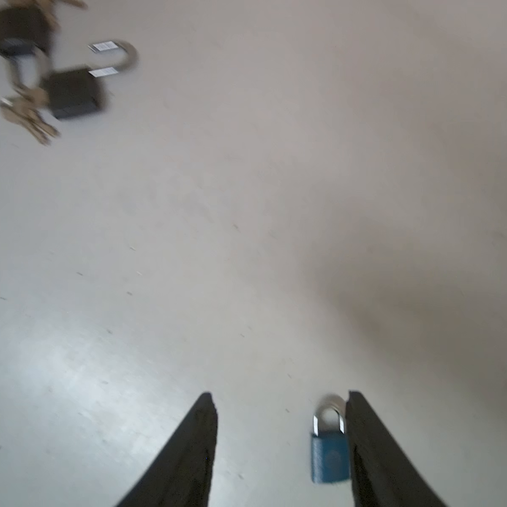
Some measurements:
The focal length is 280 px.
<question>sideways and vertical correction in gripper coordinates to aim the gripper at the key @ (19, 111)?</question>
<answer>184mm left, then 77mm up.</answer>
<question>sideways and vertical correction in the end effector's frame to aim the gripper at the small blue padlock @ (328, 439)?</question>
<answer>31mm right, then 94mm down.</answer>
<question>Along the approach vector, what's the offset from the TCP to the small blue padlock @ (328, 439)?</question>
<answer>47mm.</answer>
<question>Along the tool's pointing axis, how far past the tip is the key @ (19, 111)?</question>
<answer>161mm.</answer>
